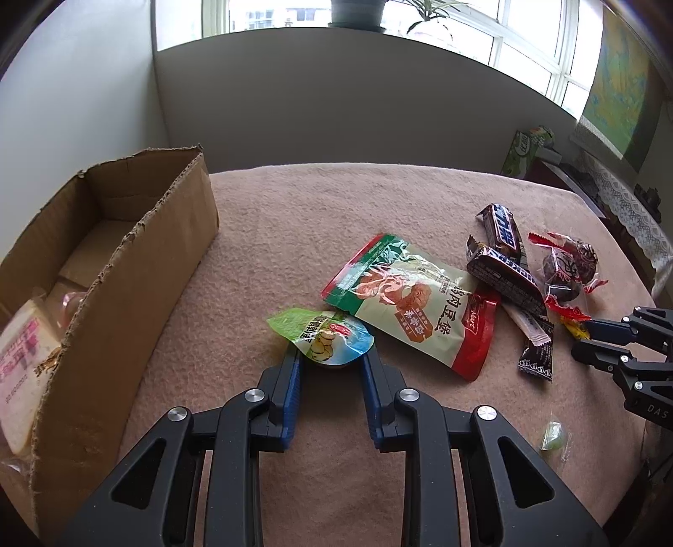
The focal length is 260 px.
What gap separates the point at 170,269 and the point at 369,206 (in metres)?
0.155

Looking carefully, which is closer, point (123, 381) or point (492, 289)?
point (123, 381)

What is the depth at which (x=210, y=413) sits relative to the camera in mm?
70

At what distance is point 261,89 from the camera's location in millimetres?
476

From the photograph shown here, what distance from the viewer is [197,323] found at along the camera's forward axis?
128 millimetres

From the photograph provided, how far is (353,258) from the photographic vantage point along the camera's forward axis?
0.160 metres

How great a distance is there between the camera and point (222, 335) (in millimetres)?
126

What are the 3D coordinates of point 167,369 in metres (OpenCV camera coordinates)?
(-0.085, 0.047, 0.110)

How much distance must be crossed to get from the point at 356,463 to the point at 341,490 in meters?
0.014

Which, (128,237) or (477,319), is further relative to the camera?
(477,319)

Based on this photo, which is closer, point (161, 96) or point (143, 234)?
point (143, 234)

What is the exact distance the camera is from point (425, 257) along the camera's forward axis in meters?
0.170

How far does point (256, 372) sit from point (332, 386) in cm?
3.7

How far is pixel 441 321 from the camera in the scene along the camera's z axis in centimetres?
12.6

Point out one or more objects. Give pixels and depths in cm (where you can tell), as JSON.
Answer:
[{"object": "green-red bean curd pouch", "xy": [412, 303], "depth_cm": 13.1}, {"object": "green carton", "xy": [525, 147], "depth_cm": 61.8}, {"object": "bread packet", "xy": [21, 361]}, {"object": "cardboard box", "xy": [139, 269], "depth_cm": 9.2}]

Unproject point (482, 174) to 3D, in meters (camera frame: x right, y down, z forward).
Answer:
(0.198, -0.137, 0.277)

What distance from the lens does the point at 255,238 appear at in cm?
17.1
